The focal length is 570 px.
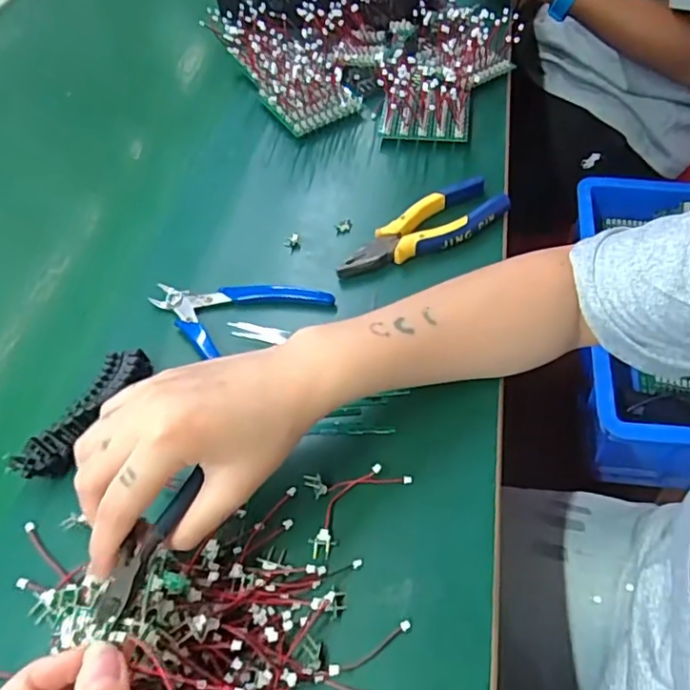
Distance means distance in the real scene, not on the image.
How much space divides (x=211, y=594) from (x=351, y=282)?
0.237 meters

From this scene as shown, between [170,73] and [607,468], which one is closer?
[607,468]

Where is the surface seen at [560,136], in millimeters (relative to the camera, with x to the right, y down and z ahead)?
(305, -295, 756)

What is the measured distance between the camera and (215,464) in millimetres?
296

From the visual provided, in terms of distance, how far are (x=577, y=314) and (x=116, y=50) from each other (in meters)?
1.098

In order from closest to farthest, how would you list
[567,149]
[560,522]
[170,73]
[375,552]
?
[375,552] → [560,522] → [567,149] → [170,73]

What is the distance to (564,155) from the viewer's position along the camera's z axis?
760 millimetres

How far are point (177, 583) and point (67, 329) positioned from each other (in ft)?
0.787

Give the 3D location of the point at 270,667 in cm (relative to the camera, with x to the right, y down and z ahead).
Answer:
(-3.5, 16.0, 31.6)

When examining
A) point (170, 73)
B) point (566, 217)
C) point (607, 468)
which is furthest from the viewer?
point (170, 73)

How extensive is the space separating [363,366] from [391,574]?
0.118 meters

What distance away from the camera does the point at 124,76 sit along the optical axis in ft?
3.764

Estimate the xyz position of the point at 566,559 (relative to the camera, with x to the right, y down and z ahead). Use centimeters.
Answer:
(18.1, 17.3, 46.7)

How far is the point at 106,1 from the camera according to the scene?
3.498ft

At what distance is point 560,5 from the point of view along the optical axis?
25.18 inches

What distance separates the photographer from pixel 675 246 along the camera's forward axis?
0.299 metres

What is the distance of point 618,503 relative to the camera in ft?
1.712

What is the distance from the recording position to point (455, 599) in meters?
0.325

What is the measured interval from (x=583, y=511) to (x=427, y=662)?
256 mm

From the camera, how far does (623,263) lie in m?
0.334

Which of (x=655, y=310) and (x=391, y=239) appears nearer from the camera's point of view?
(x=655, y=310)

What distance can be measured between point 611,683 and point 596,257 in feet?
0.959

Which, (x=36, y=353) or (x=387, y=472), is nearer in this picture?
(x=387, y=472)
